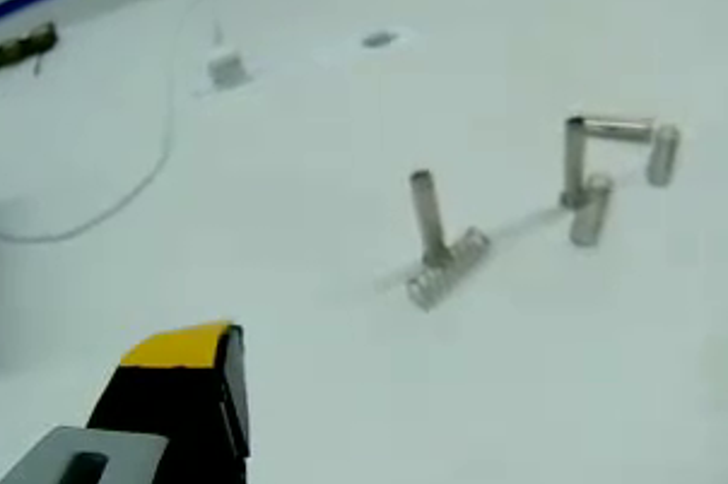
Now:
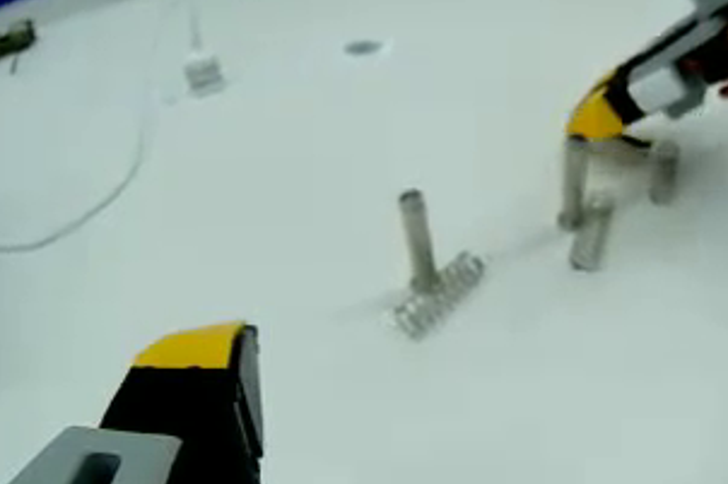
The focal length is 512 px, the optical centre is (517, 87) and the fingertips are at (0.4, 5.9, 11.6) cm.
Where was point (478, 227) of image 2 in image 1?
[485, 204]
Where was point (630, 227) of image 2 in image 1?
[629, 205]
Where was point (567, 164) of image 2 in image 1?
[568, 146]
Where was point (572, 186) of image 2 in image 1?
[572, 166]
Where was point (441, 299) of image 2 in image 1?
[450, 272]
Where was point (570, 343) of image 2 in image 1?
[570, 313]
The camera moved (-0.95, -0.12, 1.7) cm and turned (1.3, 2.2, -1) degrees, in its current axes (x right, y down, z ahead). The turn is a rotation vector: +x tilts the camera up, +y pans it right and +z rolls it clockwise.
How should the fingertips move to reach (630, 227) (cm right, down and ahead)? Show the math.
In image 1: (629, 205)
Lens distortion: small
Without the rotation = (629, 205) rotated by (-1.3, -2.2, 1) degrees = (607, 218)
Disparity in x = 607 - 630 = -23 px
Pixels from centre = 607 - 517 = 90 px
Depth = (focal length × move right - pixels from centre × move ahead) / disparity = (512 × (-0.95) - 90 × 1.7) / (-23) = (-486.4 - 153) / (-23) = -639.4 / (-23) = 27.8 cm
Right of the camera ≈ 6.4 cm
Down from the camera ≈ 8.0 cm
Offset = (right, down, depth) - fingertips = (6.4, 8.0, 27.8) - (0.4, 5.9, 11.6) = (6.0, 2.1, 16.2) cm
Between the fingers? no
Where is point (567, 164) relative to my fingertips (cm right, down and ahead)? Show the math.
In image 1: (568, 146)
Lens distortion: small
Without the rotation = (568, 146) rotated by (-1.3, -2.2, 1) degrees = (547, 158)
Disparity in x = 547 - 567 = -20 px
Pixels from centre = 547 - 517 = 30 px
Depth = (focal length × move right - pixels from centre × move ahead) / disparity = (512 × (-0.95) - 30 × 1.7) / (-20) = (-486.4 - 51) / (-20) = -537.4 / (-20) = 26.9 cm
Right of the camera = (x - centre x) × depth / focal length = (567 - 517) × 26.9 / 512 = 2.6 cm
Down from the camera = (y - centre y) × depth / focal length = (164 - 87) × 26.9 / 512 = 4.0 cm
Offset = (right, down, depth) - fingertips = (2.6, 4.0, 26.9) - (0.4, 5.9, 11.6) = (2.2, -1.9, 15.3) cm
Between the fingers? no
